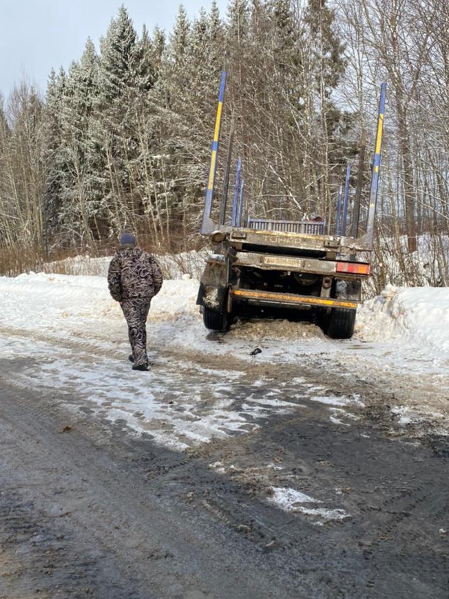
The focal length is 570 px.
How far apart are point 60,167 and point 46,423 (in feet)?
141

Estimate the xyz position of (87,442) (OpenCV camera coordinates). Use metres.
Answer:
(-1.03, 1.08, 4.32)

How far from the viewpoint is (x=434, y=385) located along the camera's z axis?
6.03 metres

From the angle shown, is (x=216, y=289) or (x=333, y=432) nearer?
(x=333, y=432)

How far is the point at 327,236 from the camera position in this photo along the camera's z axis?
815 cm

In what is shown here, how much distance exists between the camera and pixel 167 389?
5.88 m

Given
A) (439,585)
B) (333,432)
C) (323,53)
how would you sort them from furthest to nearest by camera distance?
(323,53) → (333,432) → (439,585)

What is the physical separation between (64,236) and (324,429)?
42.0 meters

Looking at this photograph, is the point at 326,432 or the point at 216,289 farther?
the point at 216,289

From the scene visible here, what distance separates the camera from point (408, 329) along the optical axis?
29.6 feet

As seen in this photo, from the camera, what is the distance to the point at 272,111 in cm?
1924

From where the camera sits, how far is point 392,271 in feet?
46.7

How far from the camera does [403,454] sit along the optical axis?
12.9ft

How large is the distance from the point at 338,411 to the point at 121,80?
3692cm

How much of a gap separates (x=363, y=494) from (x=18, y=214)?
4469 centimetres

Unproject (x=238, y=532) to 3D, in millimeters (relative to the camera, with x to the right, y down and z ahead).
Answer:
(73, 1184, 2868)

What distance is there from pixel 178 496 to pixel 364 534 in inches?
42.7

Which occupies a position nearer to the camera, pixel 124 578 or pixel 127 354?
pixel 124 578

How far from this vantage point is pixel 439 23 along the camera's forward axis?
13075 mm

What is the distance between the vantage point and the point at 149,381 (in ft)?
20.7

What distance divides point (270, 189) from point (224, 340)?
1137 cm

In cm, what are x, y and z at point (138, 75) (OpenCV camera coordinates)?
(-564, -1469, 3807)

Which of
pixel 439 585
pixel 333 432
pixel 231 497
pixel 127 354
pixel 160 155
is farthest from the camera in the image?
pixel 160 155
